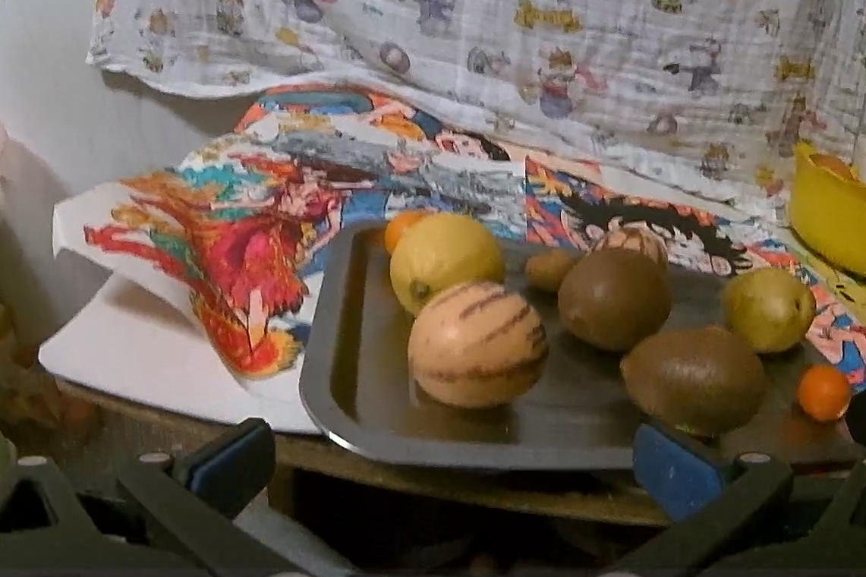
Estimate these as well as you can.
Between the metal tray at (577, 420) and the image centre, which has the larger pixel x-coordinate, the object or the centre? Answer: the object
Which way, left or right, should you tell someone standing in front of the camera and facing it to turn so the brown kiwi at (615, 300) is straight ahead? Answer: left
Approaching the brown kiwi to sweep it over to the round tan brown-striped melon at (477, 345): come at it from the left or right, in camera terms? Answer: right
